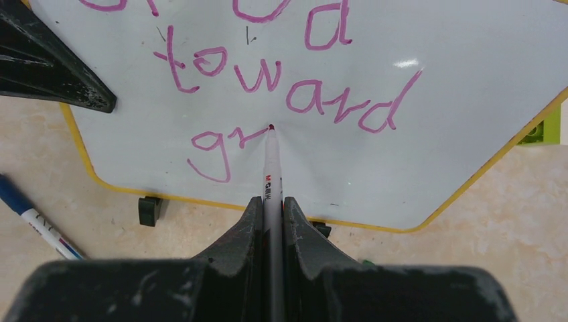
[request] Which one is more distant from the lens: the spot at pixel <468, 180> or the spot at pixel <528, 92>?
1: the spot at pixel <468, 180> 2: the spot at pixel <528, 92>
[reply] 1
[request] Identify the one closer to the camera: the spot at pixel <319, 140> or the spot at pixel <345, 25>.
1: the spot at pixel <345, 25> 2: the spot at pixel <319, 140>
[reply] 1
[request] Which is at a greater distance from the camera, the spot at pixel <520, 277> or the spot at pixel <133, 78>?
1: the spot at pixel <520, 277> 2: the spot at pixel <133, 78>
[reply] 1
[request] I'd like the distance from the camera to the spot at pixel <477, 176>.
1: 10.8 centimeters 2: 21.8 centimeters
[reply] 2
